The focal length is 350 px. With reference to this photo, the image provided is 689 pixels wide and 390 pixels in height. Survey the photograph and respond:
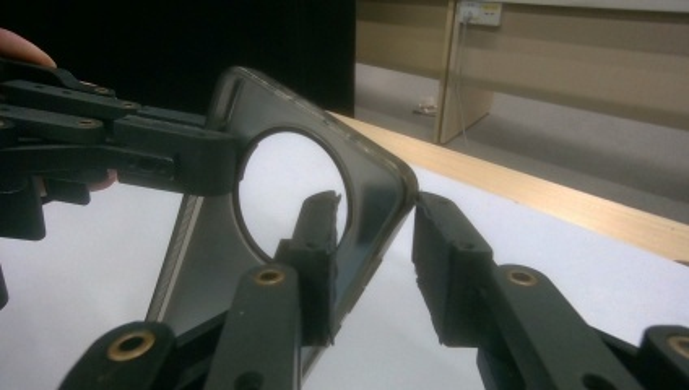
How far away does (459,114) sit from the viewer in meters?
1.834

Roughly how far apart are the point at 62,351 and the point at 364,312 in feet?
0.696

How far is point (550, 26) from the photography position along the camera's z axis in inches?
51.35

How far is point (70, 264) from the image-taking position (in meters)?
0.314

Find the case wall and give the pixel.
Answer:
[382, 202]

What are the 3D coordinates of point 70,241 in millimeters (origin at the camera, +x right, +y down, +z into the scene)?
(-265, 44, 339)

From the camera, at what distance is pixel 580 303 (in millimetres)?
255

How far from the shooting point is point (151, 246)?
0.329m

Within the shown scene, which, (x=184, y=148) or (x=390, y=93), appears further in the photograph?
(x=390, y=93)

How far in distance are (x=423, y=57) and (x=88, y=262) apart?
166.7 cm

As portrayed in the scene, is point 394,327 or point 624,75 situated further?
point 624,75

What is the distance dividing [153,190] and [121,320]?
0.597 feet

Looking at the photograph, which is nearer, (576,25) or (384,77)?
(576,25)

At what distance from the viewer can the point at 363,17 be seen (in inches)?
71.02

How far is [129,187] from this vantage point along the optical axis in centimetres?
41.4

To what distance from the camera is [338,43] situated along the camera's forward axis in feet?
4.442

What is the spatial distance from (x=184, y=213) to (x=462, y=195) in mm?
290

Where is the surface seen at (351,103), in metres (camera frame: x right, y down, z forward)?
(0.030, -0.384, 1.470)
